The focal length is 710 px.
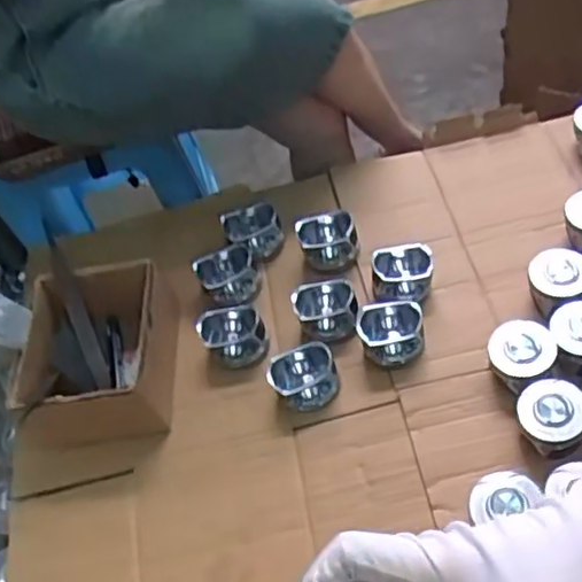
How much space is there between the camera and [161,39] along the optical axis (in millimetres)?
904

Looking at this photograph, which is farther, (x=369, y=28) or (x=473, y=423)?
(x=369, y=28)

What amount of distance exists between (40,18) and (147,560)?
591mm

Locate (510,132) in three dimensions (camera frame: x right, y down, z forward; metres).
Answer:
(0.326, -0.231, 1.061)

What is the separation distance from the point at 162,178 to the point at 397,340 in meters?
0.524

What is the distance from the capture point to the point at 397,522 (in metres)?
0.729

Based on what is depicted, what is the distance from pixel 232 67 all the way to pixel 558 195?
45.4 centimetres

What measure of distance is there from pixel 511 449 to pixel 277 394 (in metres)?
0.278

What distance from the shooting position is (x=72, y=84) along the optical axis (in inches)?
37.29

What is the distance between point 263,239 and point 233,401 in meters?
0.231

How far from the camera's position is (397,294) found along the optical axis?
87.9cm

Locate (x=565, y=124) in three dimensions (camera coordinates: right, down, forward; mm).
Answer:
(399, -239, 1030)

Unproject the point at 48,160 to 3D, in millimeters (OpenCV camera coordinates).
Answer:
(-313, -165, 1063)

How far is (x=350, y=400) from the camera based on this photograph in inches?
32.63

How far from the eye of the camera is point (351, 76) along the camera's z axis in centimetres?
108.5

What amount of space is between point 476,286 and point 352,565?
0.656 meters

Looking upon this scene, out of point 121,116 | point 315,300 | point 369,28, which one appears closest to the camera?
point 315,300

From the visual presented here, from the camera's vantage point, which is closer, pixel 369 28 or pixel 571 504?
pixel 571 504

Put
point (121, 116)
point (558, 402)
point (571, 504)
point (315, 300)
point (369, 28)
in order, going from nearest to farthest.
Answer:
point (571, 504) < point (558, 402) < point (315, 300) < point (121, 116) < point (369, 28)

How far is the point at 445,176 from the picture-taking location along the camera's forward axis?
103.9cm

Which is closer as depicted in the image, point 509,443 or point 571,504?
point 571,504

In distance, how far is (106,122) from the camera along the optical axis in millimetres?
1019

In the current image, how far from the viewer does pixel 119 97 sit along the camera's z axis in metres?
0.982
